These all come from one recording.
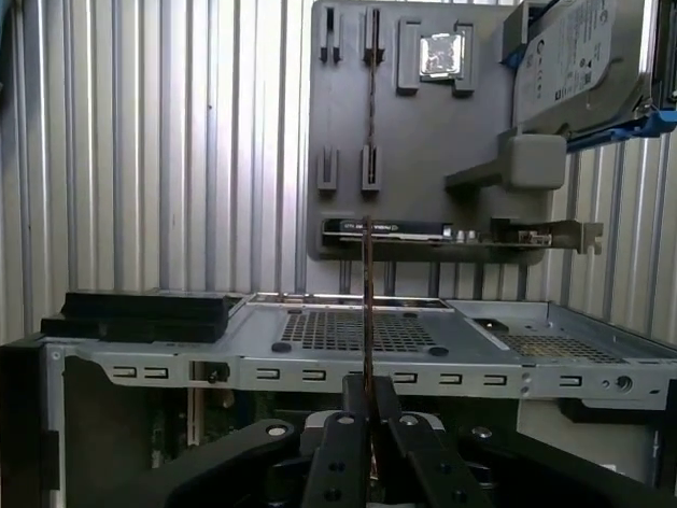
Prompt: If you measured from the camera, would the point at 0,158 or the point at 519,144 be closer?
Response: point at 519,144

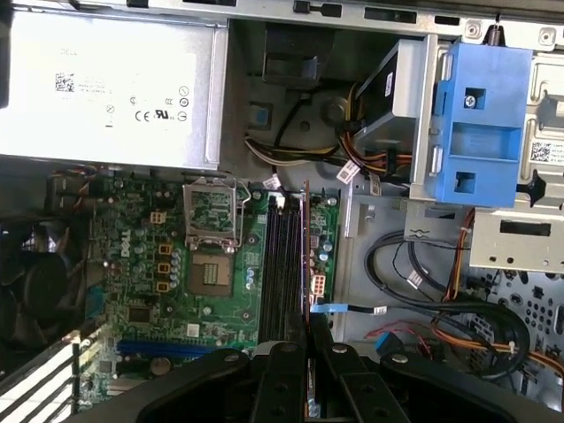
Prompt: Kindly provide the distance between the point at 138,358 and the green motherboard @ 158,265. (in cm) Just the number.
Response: 9.7

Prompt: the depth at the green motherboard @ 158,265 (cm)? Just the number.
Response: 33.2

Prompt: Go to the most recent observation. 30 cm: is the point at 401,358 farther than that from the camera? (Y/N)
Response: N

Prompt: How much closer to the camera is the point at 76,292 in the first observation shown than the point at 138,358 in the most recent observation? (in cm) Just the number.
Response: 10.4

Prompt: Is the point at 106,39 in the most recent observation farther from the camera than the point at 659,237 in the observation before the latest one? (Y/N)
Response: N

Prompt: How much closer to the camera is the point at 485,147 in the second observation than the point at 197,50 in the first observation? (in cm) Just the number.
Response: 16.6

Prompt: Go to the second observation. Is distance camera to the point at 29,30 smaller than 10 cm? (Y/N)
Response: N

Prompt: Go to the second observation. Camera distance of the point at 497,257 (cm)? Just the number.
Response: 19.4

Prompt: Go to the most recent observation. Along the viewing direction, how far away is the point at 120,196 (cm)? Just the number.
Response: 33.4

